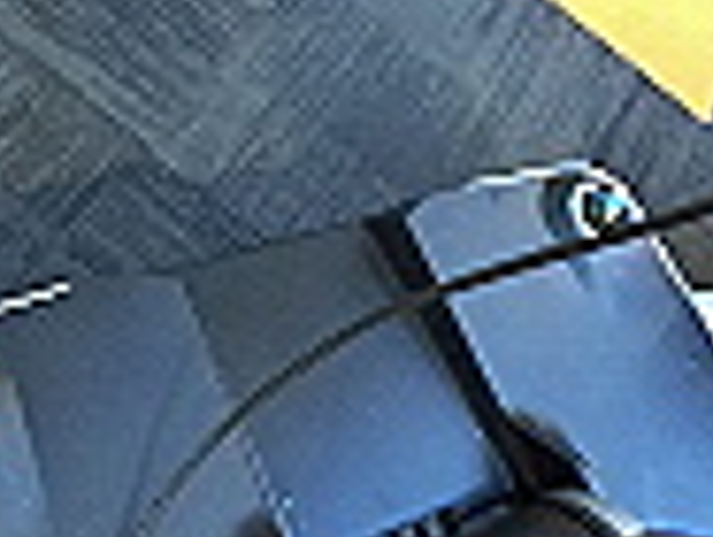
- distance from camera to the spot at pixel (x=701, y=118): 46.8 inches
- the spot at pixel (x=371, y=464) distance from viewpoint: 19.5 inches
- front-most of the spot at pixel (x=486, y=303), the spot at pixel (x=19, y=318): The spot at pixel (x=19, y=318)
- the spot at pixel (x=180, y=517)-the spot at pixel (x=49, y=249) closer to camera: The spot at pixel (x=180, y=517)
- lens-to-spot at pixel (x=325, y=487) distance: 18.6 inches
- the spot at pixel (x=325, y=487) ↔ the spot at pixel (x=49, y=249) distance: 16.8 inches
